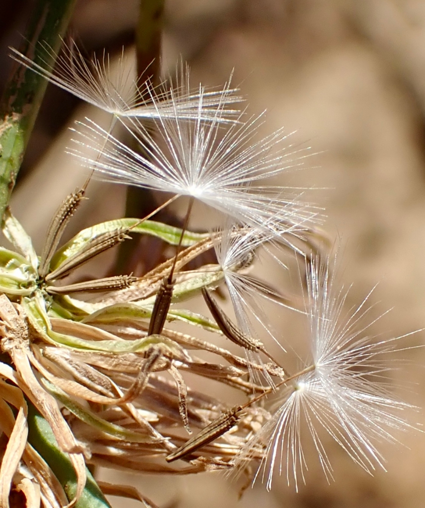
Please report the distance between the lens and the surface at (1, 190).
Answer: 3.1 cm
Give me the range from the camera to the surface at (111, 15).
Answer: 4.0 cm
What's the as-the-crow-flies distance from the tan seed capsule at (95, 285) to the dandelion-like seed at (208, 167)?
Answer: 0.7 cm
How much distance separates the camera from the dandelion-like seed at (208, 167)?
Answer: 3.1 cm
